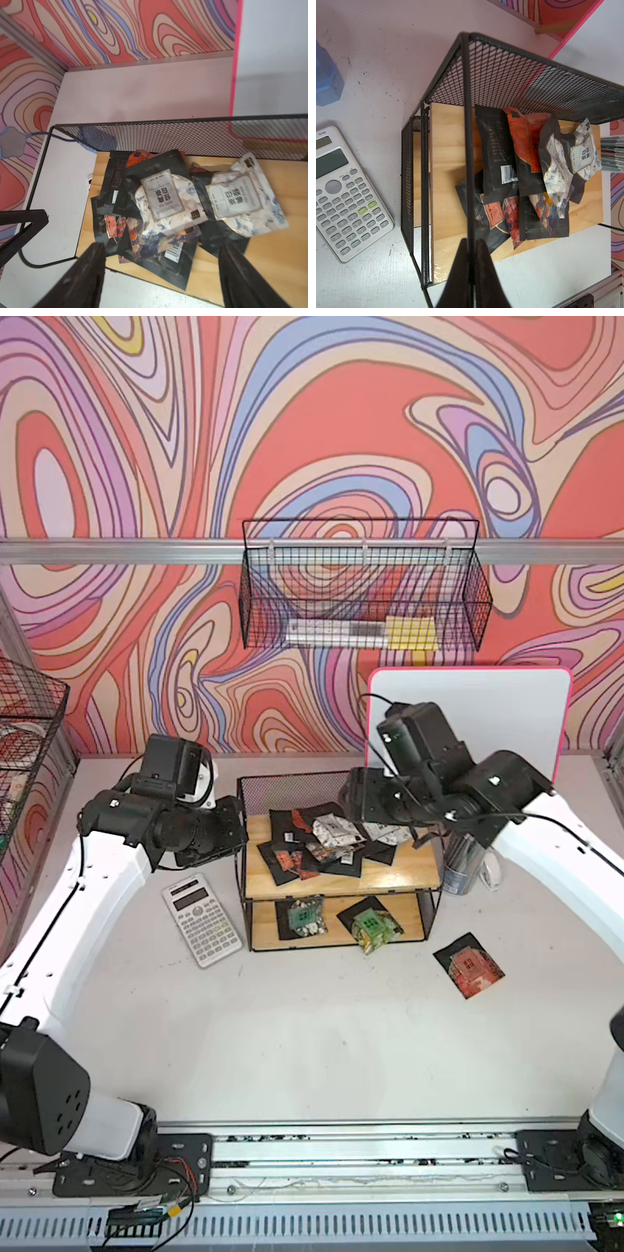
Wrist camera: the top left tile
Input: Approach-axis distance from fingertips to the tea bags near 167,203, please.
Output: 9.3 cm
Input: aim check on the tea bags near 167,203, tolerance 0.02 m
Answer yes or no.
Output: No
